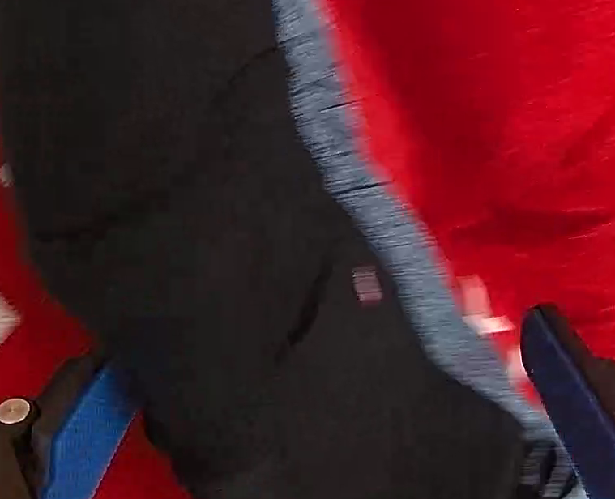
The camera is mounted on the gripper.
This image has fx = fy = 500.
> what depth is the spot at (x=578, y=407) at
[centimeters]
Its depth is about 8.2 cm.
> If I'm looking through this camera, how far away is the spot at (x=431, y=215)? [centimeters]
Somewhere near 33.9 cm.
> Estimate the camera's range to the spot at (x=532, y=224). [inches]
The camera is 12.5 in from the spot at (x=532, y=224).
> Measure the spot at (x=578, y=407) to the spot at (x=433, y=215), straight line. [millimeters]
Just about 265 mm.
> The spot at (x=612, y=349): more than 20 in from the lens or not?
no
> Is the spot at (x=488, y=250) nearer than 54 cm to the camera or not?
yes
